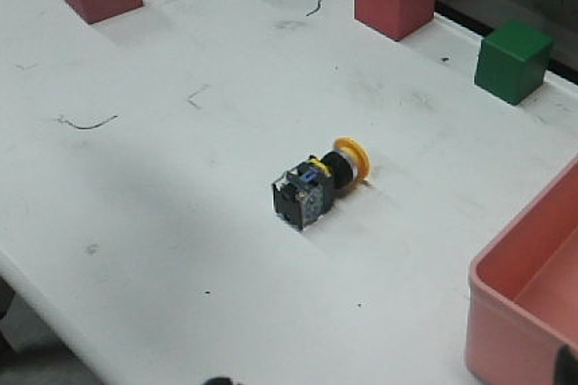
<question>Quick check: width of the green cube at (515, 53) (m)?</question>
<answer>0.065 m</answer>
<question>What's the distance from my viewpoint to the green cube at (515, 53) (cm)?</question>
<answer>58.7 cm</answer>
